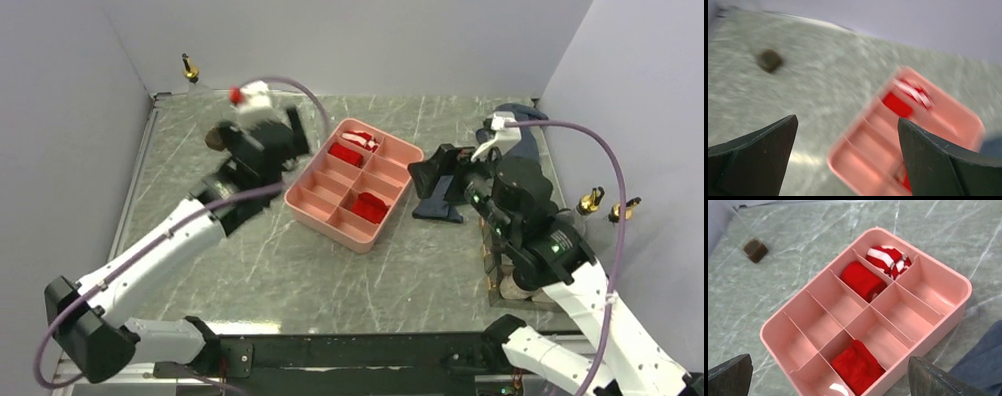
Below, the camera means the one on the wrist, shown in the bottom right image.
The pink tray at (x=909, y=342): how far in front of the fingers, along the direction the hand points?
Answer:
The axial distance from the jaws to the pink tray at (x=909, y=342) is 178 mm.
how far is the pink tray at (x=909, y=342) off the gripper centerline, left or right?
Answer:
To line the gripper up with the pink tray at (x=909, y=342), it needs to move 116 mm to the right.
